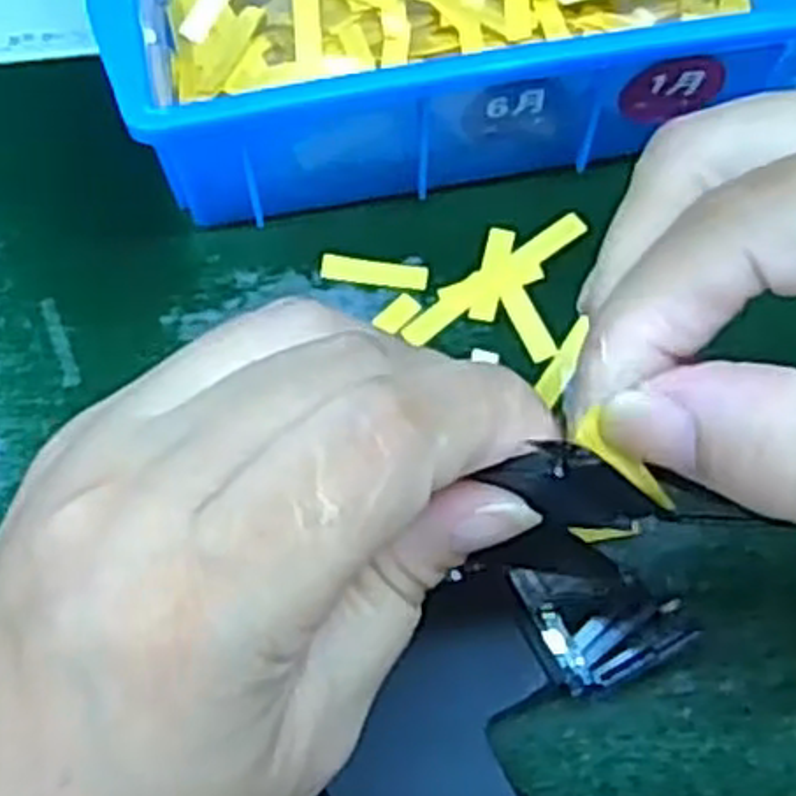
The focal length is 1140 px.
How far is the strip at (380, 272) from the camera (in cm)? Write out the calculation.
Endpoints: (319, 267), (429, 280)
Physical size ≈ 3.1 cm
Size in pixels = sqrt((429 - 319)^2 + (280 - 267)^2) = 111 px
Distance from the camera = focal length * physical size / size in pixels = 1140 * 3.1 / 111 = 31.8 cm
